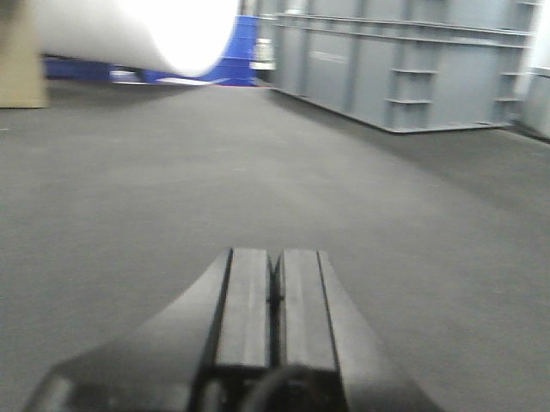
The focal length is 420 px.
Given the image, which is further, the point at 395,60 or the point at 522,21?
the point at 522,21

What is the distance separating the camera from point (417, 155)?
0.776 m

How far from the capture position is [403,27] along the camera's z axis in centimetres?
85.7

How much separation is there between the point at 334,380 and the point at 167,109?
3.189 feet

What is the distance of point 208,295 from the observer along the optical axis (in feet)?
0.283

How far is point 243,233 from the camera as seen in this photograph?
1.476ft

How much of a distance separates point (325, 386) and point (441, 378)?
263 millimetres

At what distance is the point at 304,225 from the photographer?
482mm

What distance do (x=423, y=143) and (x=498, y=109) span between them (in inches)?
12.41

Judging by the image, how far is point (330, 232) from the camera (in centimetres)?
47.3

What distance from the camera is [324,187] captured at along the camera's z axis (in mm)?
605

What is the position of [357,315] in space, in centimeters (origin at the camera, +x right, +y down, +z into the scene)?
(1.8, 2.5, 8.4)

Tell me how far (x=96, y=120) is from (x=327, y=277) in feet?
2.756

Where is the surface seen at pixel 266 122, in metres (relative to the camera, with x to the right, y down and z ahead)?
(0.006, -0.144, 0.942)

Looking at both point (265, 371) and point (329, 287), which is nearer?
point (265, 371)

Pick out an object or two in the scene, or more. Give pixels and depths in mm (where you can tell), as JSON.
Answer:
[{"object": "blue bin", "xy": [237, 53]}, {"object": "dark grey mat", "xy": [172, 189], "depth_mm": 549}]

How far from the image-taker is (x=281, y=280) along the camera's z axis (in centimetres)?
9.4

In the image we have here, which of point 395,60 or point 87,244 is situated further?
point 395,60
